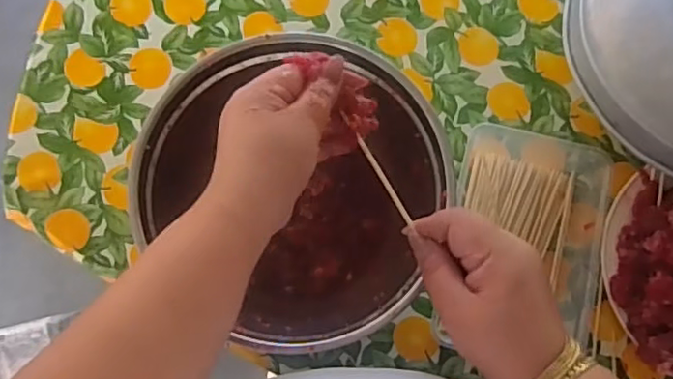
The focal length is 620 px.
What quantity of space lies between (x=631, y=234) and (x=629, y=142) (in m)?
0.111

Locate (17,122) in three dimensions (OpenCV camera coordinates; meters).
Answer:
(-0.356, -0.075, 0.691)

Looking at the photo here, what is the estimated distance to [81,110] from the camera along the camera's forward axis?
2.280 feet

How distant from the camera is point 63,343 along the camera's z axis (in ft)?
1.136

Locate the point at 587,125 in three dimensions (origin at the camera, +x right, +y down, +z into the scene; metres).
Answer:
(0.284, -0.073, 0.701)

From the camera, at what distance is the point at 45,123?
692 mm

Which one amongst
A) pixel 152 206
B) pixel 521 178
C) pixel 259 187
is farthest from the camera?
pixel 521 178

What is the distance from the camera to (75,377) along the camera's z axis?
334 millimetres

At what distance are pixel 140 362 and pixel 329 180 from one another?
0.342 meters

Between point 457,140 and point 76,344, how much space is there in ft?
1.542

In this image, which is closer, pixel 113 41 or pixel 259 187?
pixel 259 187

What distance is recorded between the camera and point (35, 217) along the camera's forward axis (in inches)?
26.45

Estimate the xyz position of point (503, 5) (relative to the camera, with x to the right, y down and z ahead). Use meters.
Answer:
(0.197, -0.218, 0.733)

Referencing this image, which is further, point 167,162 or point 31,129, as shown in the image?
point 31,129

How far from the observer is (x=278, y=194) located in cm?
38.8

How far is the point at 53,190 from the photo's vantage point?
675 mm

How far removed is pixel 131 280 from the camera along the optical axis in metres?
0.360

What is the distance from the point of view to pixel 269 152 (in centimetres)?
38.2

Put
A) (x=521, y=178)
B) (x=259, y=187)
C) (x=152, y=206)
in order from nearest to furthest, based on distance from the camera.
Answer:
(x=259, y=187) < (x=152, y=206) < (x=521, y=178)

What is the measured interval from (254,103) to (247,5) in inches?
14.63

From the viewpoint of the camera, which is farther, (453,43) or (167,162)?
(453,43)

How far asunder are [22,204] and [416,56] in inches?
18.36

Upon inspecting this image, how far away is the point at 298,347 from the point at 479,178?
0.288m
